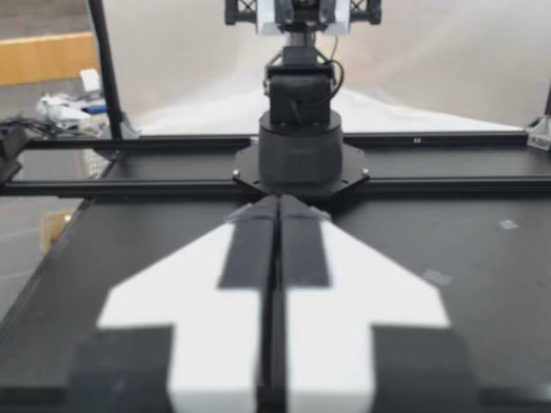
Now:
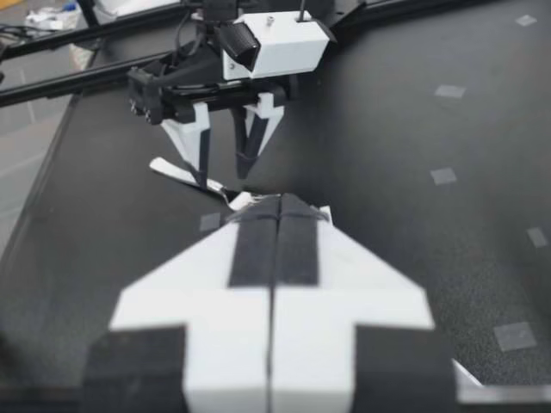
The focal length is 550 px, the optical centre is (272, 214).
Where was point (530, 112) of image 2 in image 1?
[506, 313]
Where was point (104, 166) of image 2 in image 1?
[102, 279]
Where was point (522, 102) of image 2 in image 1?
[499, 303]
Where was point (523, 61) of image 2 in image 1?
[503, 263]
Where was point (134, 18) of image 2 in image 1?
[156, 140]
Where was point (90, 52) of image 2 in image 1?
[108, 162]
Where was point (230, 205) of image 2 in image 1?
hidden
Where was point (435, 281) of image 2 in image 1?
out of view
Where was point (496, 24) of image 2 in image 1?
[482, 222]
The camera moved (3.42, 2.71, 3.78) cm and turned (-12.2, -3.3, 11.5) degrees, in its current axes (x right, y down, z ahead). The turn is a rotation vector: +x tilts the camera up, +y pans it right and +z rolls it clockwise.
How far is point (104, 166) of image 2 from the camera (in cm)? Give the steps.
Match in image 1: (102, 279)
Lens distortion: small
Without the rotation = (102, 279) rotated by (12.2, 3.3, -11.5) degrees = (142, 191)
Shift in x = 142 − 104 = 38 px
Pixels from centre = 142 − 272 = -130 px
Depth = (focal length × move right − pixels from centre × move ahead) / shift = (550 × 3.42 − (-130) × 3.78) / 38 = (1881 − (-491.4)) / 38 = 2372.4 / 38 = 62.4 cm
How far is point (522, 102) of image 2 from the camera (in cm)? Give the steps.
Match in image 1: (499, 303)
Lens distortion: small
Without the rotation = (499, 303) rotated by (12.2, 3.3, -11.5) degrees = (538, 135)
Shift in y = 135 − 102 = 33 px
Pixels from centre = 135 − 214 = -79 px
Depth = (focal length × move down − pixels from centre × move ahead) / shift = (550 × 2.71 − (-79) × 3.78) / 33 = (1490.5 − (-298.62)) / 33 = 1789.12 / 33 = 54.2 cm
